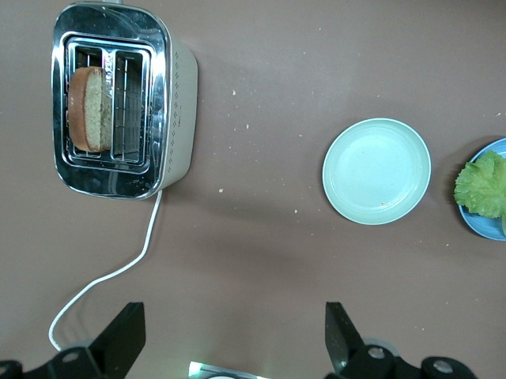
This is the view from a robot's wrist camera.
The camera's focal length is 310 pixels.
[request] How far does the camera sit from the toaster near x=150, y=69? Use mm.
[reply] roughly 385 millimeters
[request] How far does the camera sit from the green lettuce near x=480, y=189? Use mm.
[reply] roughly 544 millimeters
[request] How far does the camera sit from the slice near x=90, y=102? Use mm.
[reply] roughly 362 millimeters
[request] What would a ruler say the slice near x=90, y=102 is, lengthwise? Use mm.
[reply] roughly 100 millimeters
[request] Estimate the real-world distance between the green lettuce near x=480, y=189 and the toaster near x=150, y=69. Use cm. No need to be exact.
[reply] roughly 58 centimeters
